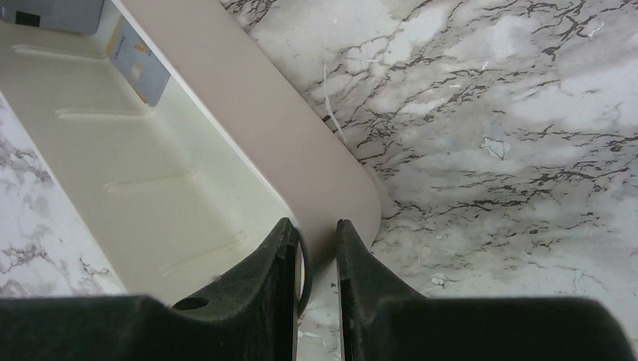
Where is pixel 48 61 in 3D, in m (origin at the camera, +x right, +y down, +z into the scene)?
(-0.166, -0.073, 0.245)

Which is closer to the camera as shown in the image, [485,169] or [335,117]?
[485,169]

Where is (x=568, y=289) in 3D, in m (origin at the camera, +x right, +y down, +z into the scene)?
(0.105, 0.046, 0.160)

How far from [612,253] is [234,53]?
7.15 inches

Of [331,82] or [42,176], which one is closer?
[331,82]

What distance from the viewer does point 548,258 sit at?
0.162 metres

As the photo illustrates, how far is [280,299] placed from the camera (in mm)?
89

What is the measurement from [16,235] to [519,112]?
1.612 ft

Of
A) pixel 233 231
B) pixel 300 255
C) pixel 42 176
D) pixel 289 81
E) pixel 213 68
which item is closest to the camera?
pixel 300 255

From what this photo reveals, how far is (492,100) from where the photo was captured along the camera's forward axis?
0.535 ft

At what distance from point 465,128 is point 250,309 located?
0.137 meters

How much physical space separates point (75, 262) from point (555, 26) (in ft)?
1.347

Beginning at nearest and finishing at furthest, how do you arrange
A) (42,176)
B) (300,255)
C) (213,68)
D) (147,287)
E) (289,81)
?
(300,255) → (213,68) → (147,287) → (289,81) → (42,176)

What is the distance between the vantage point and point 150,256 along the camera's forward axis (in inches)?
7.87

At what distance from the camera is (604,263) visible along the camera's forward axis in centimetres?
15.2

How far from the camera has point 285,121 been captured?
0.172m

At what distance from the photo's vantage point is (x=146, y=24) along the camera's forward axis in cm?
15.4

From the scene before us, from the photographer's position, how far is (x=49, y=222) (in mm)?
383

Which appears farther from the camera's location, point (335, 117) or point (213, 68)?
point (335, 117)

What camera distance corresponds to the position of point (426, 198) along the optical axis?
0.186 meters

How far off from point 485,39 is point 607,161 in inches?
2.66

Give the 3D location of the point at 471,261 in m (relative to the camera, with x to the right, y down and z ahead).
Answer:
(0.071, 0.038, 0.180)

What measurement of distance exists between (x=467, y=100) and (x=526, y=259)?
0.074m
